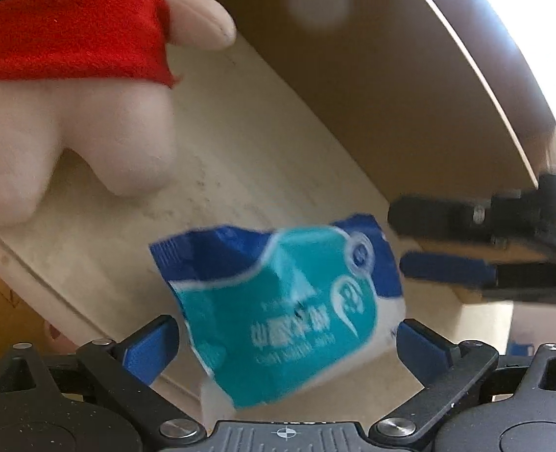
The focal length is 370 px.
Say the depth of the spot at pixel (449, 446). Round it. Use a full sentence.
Seen from the camera, the spot at pixel (449, 446) lies at a depth of 0.05 m.
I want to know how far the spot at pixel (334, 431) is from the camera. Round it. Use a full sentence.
The estimated depth of the spot at pixel (334, 431) from the camera is 0.06 m.
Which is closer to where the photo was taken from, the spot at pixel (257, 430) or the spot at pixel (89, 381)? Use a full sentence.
Between the spot at pixel (89, 381) and the spot at pixel (257, 430), the nearer to the camera turns out to be the spot at pixel (257, 430).
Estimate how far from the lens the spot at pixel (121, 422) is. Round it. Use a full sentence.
The spot at pixel (121, 422) appears at a camera distance of 0.06 m.
